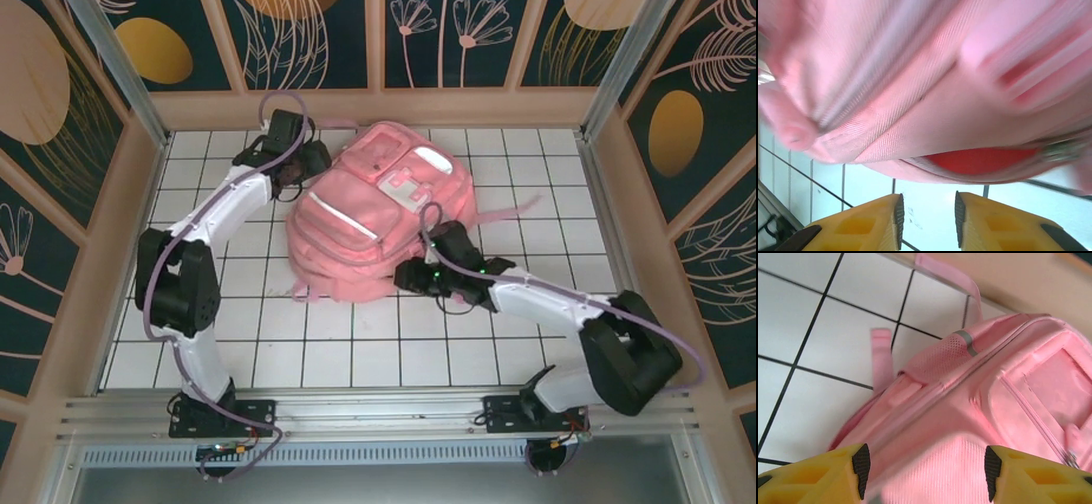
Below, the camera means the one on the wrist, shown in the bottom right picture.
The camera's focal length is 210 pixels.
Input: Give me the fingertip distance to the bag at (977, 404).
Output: 89 millimeters
